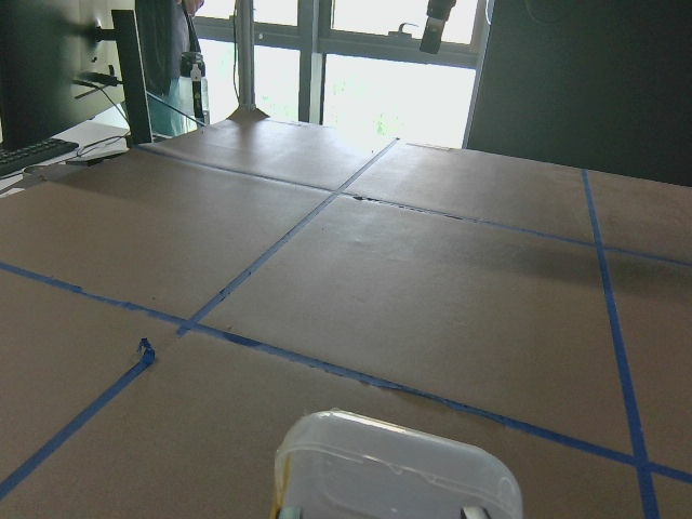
What's the distance from my viewpoint to the spot at column 665, row 467?
A: 37.6 centimetres B: 17.9 centimetres C: 166.4 centimetres D: 79.1 centimetres
-> A
What's the distance from my viewpoint to the spot at column 656, row 431?
A: 40.8 centimetres B: 19.2 centimetres
-> A
What's the distance from my viewpoint to the spot at column 21, row 158?
A: 30.7 centimetres B: 58.8 centimetres C: 112.7 centimetres D: 16.0 centimetres
-> C
What's the distance from my viewpoint to the spot at column 275, row 177?
A: 250.1 centimetres B: 176.1 centimetres C: 87.3 centimetres D: 124.0 centimetres
-> C
